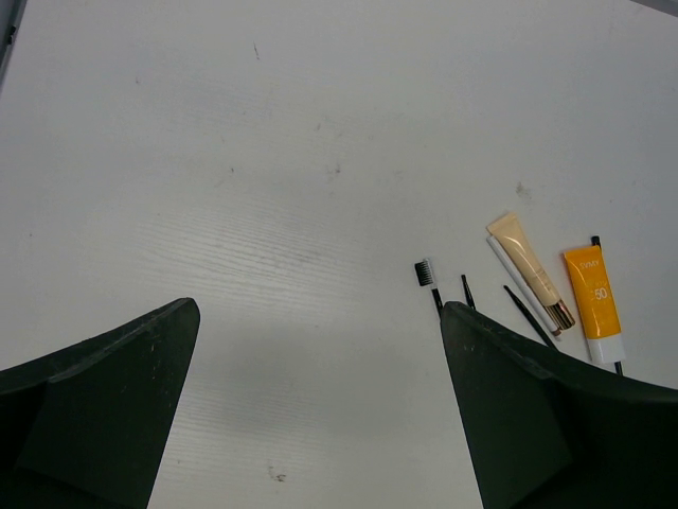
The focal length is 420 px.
Where in the image do you see a pencil, and how far from the camera (in inches)? Return JSON. Answer: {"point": [524, 311], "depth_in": 15.9}
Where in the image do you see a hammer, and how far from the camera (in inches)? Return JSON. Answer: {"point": null, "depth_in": null}
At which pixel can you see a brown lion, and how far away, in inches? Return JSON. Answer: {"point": null, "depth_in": null}
Can the camera see the table right now? Return JSON. Answer: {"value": true}
what depth is the beige tube at
Measure in inches. Return JSON. Answer: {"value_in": 15.7}
Locate a brush and estimate the distance from the camera (inches). Return JSON. Answer: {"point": [425, 273], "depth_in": 15.3}
